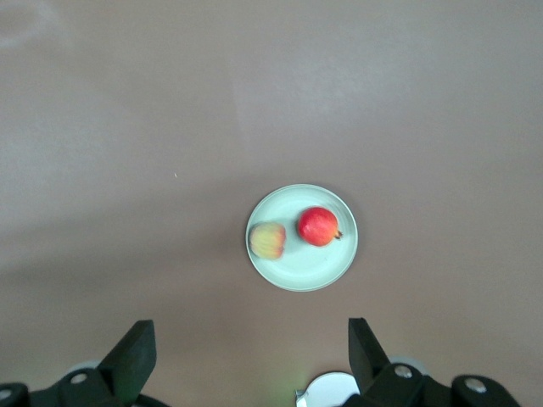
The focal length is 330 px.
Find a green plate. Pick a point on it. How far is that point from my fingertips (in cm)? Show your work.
Where the fingertips would meet: at (251, 324), depth ≈ 16.4 cm
Green plate: at (308, 267), depth ≈ 69.4 cm
Ahead = object depth − fingertip depth = 69.4 − 16.4 = 53.0 cm
Right of the fingertips ≈ 8.4 cm
Down from the fingertips ≈ 7.3 cm
Total distance = √(ahead² + right² + down²) = √(53.0² + 8.4² + 7.3²) = 54.2 cm
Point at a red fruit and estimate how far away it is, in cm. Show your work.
Position in the image: (317, 224)
Edges: (299, 235), (335, 218)
Span in pixels = √((335 − 299)² + (235 − 218)²) = 40 px
Physical span ≈ 7.6 cm
Distance = focal length × physical span ÷ span in pixels = 330 × 7.6 ÷ 40 = 62.7 cm
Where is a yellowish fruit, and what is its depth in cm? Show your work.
Position in the image: (268, 235)
Edges: (267, 222), (267, 259)
Span in pixels = 259 − 222 = 37 px
Physical span ≈ 6.9 cm
Distance = focal length × physical span ÷ span in pixels = 330 × 6.9 ÷ 37 = 61.5 cm
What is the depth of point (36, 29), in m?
0.608
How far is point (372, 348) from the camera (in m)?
0.119
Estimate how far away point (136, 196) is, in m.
0.675
